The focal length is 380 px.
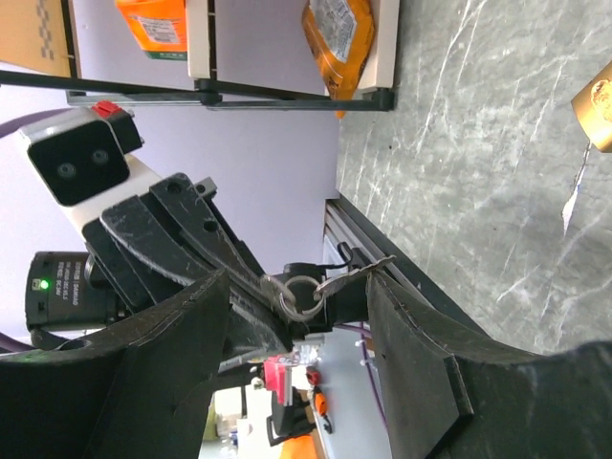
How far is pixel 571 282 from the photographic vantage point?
0.220 metres

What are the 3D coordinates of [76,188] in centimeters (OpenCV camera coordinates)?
(-13.0, -2.1, 20.4)

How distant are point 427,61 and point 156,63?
0.460 m

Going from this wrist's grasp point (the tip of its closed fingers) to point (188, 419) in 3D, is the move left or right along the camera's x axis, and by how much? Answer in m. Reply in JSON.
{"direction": "left", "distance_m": 0.027}

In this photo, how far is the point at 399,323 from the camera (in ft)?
0.302

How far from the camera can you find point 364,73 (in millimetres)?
464

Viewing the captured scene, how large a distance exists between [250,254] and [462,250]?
19.2cm

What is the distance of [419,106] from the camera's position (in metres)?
0.390

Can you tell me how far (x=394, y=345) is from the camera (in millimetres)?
98

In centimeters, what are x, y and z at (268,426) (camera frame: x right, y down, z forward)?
(-22.5, 100.2, 187.5)

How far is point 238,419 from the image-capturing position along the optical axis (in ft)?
9.249

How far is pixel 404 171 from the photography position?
42.9 cm

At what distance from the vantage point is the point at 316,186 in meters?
0.752

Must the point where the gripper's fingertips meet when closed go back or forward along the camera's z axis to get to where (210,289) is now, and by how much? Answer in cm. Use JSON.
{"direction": "back", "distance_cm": 3.3}

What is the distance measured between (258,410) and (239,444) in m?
0.249

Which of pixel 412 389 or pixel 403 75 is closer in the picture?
pixel 412 389

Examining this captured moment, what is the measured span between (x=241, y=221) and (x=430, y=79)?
475 millimetres

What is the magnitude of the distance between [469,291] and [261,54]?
526 mm

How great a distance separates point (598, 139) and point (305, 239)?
0.624 metres

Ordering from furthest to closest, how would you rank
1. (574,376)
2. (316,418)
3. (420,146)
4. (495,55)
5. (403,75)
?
(316,418) → (403,75) → (420,146) → (495,55) → (574,376)

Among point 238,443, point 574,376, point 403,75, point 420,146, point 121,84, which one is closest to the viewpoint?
point 574,376

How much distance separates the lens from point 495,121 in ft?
0.914

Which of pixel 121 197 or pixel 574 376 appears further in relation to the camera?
pixel 121 197

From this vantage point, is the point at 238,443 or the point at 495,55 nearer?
the point at 495,55

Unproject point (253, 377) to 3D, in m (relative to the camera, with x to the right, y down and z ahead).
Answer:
(-0.225, 0.568, 1.422)

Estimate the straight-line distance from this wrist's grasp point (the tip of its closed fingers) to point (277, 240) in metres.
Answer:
0.630

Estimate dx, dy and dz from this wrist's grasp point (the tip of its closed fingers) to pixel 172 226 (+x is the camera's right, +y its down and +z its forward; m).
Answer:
(-0.068, -0.019, 0.046)
